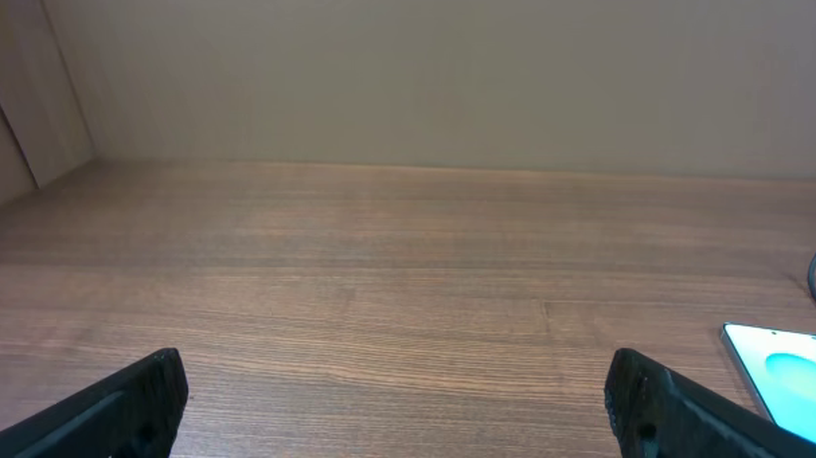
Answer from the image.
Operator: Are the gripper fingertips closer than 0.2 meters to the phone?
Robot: no
